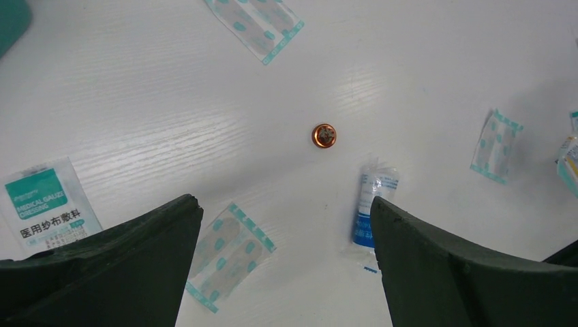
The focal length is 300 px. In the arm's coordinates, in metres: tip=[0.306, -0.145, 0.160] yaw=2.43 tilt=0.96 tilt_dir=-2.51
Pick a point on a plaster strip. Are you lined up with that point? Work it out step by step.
Plaster strip: at (228, 255)
Spot straight below the gripper: (244, 188)
Offset right in the picture ≈ -0.015 m
Offset up in the picture ≈ -0.066 m
Picture right, in the arm's axes = (cos(yaw), sin(yaw)) = (cos(2.43), sin(2.43)) = (-0.757, 0.653)
Picture up, in the arm's axes = (-sin(yaw), cos(yaw)) = (-0.653, -0.757)
Move = offset right × picture right + offset up × picture up = -0.015 × (-0.757, 0.653) + (-0.066) × (-0.653, -0.757) = (0.054, 0.040) m
Goal = tip + move = (0.306, -0.145) + (0.054, 0.040) = (0.360, -0.105) m
Length of the move = √(0.054² + 0.040²) = 0.067 m
Lined up (within 0.02 m)? 0.067 ≥ 0.02, so no
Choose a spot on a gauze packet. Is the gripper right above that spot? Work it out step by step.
Gauze packet: at (44, 204)
Spot straight below the gripper: (244, 188)
Offset right in the picture ≈ -0.167 m
Offset up in the picture ≈ -0.012 m
Picture right, in the arm's axes = (cos(yaw), sin(yaw)) = (cos(2.43), sin(2.43)) = (-0.757, 0.653)
Picture up, in the arm's axes = (-sin(yaw), cos(yaw)) = (-0.653, -0.757)
Move = offset right × picture right + offset up × picture up = -0.167 × (-0.757, 0.653) + (-0.012) × (-0.653, -0.757) = (0.134, -0.100) m
Goal = tip + move = (0.306, -0.145) + (0.134, -0.100) = (0.440, -0.245) m
Length of the move = √(0.134² + (-0.100)²) = 0.167 m
Lined up (within 0.02 m)? 0.167 ≥ 0.02, so no
